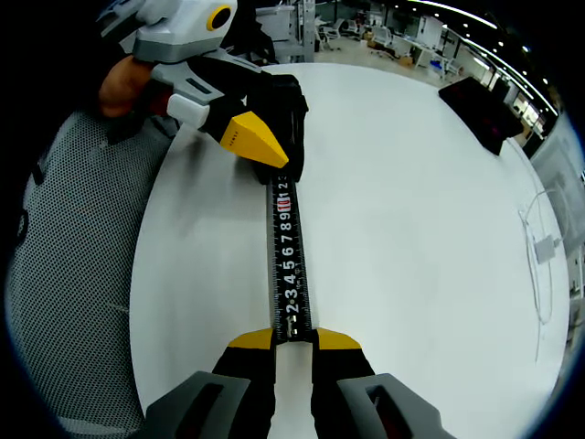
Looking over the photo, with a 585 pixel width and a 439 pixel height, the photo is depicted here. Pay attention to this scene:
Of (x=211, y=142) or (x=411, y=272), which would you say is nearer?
(x=411, y=272)

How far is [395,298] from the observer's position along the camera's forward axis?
132 millimetres

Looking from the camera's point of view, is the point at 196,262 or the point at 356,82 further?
the point at 356,82

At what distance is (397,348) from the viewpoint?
0.116 metres

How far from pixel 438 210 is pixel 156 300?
287 millimetres

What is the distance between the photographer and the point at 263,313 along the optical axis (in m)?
0.133

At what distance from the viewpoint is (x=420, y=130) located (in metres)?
0.208

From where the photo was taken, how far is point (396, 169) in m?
0.180

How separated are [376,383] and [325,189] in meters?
0.158

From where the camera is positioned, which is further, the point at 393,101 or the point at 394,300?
the point at 393,101

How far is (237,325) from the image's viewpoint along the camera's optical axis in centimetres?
12.9

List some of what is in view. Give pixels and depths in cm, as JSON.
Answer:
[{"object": "black tape measure case", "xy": [284, 110], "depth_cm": 13.5}]

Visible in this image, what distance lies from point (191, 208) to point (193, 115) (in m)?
0.094

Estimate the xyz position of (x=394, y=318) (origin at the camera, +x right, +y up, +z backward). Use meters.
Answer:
(0.078, -0.068, -0.126)

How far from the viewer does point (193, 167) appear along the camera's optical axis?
195 mm

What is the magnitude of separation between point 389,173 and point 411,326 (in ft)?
0.488

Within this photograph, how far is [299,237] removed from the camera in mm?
130

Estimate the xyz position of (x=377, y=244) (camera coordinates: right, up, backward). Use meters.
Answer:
(0.069, -0.011, -0.151)
